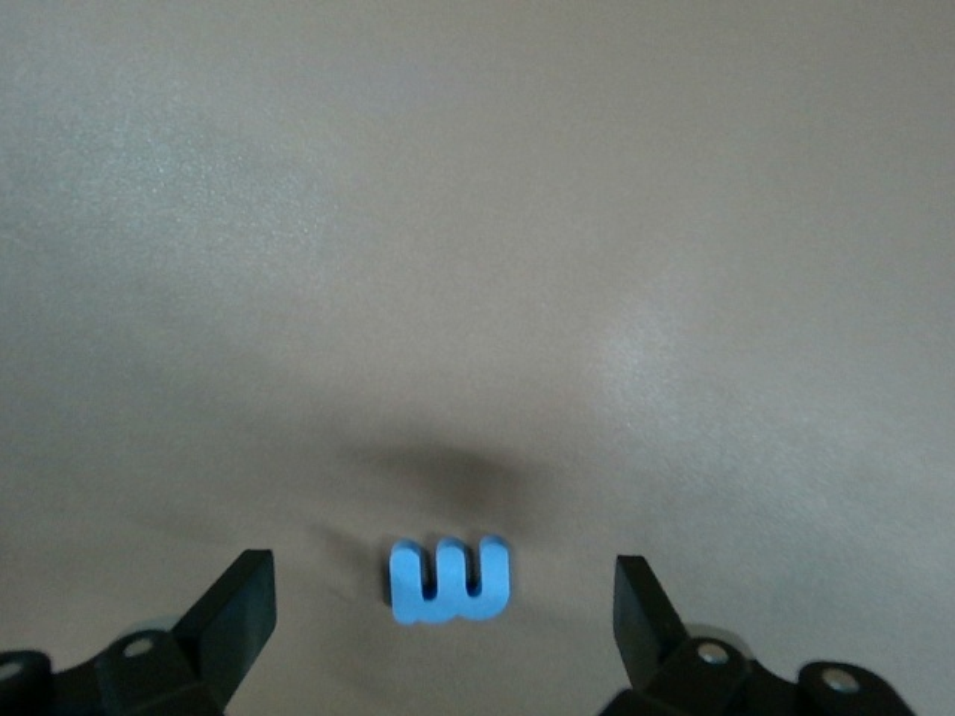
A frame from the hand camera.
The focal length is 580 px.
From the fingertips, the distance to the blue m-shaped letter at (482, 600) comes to 2.0 cm.
